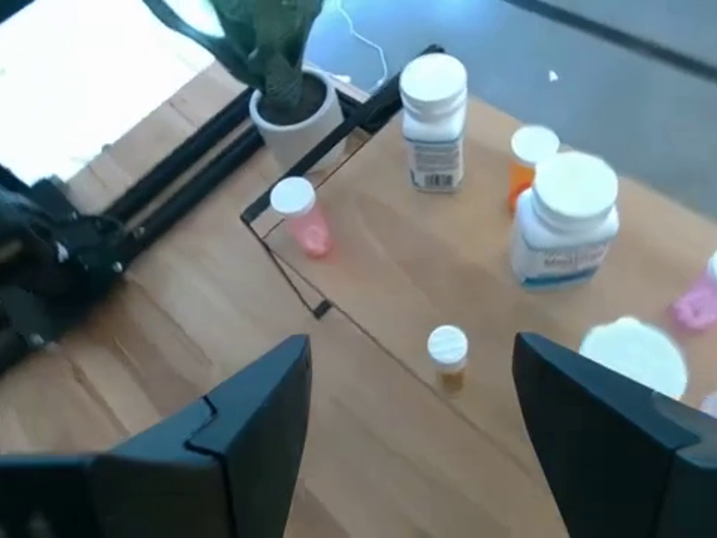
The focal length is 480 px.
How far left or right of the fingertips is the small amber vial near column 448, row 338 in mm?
right by 23 millimeters
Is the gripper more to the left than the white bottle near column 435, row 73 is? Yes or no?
yes
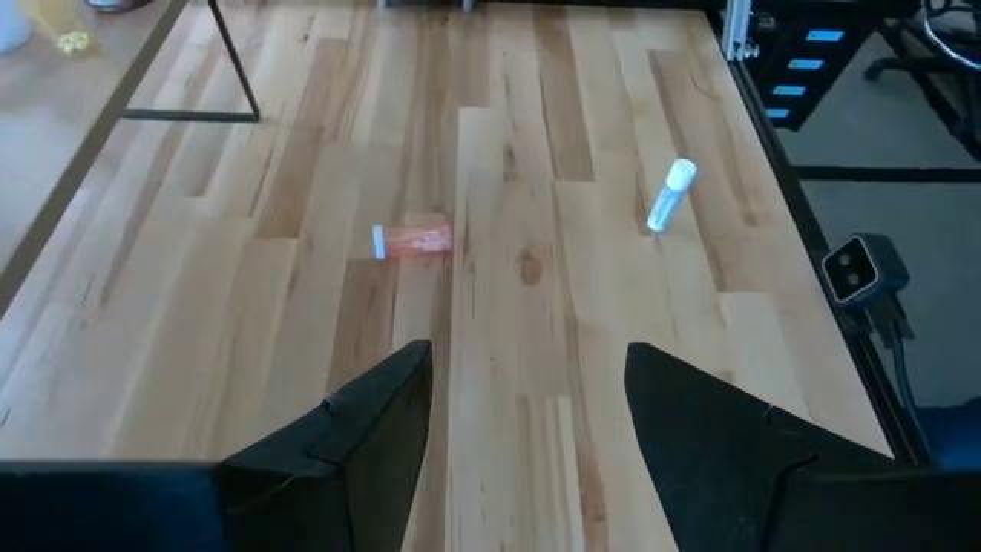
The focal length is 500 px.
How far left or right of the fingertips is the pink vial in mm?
left by 69 millimeters
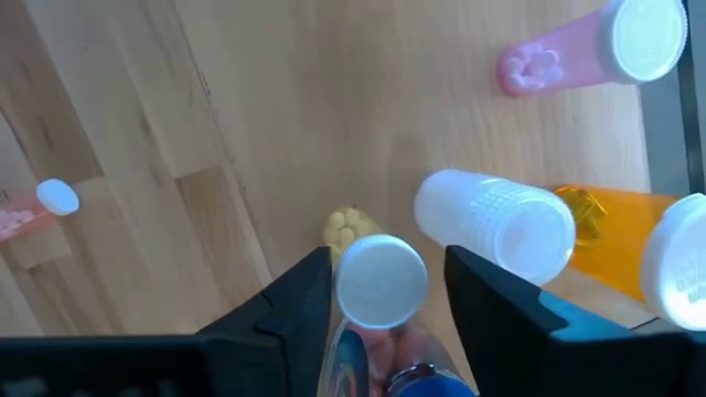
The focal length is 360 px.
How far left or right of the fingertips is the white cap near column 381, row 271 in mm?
left by 5 millimeters
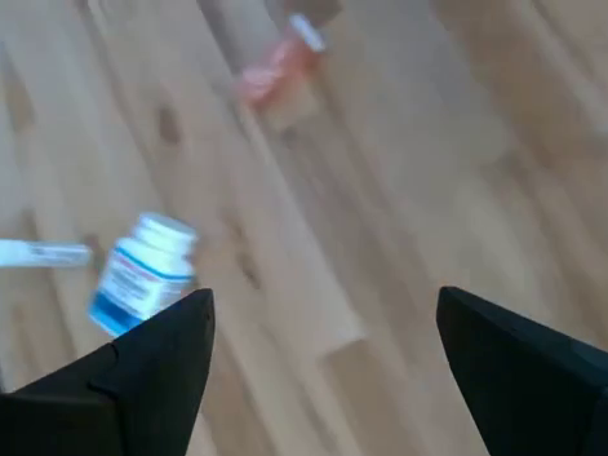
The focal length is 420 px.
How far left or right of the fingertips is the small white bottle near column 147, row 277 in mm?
left by 106 millimeters
